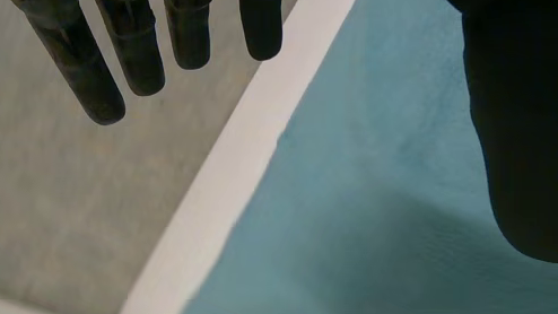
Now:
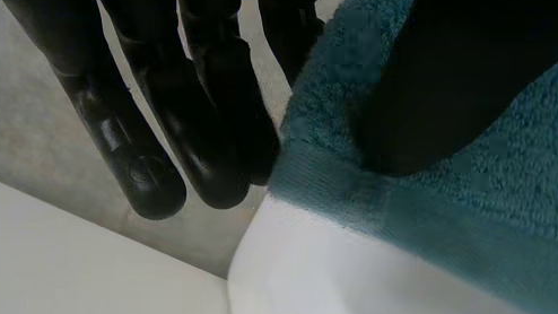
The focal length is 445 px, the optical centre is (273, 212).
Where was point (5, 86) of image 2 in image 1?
out of view
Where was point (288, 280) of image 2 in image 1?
out of view
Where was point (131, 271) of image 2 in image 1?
out of view
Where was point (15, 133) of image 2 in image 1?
out of view
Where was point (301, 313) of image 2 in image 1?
out of view
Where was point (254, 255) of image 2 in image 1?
out of view
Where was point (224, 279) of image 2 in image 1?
out of view
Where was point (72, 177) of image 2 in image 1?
out of view
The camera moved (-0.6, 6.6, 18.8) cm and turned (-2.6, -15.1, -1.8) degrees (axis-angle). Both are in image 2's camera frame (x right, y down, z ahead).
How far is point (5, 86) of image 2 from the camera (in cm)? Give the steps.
In image 1: out of view, so can't triangulate
Depth: about 46.5 cm
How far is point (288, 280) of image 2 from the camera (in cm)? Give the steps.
In image 1: out of view, so can't triangulate
Depth: about 36.9 cm
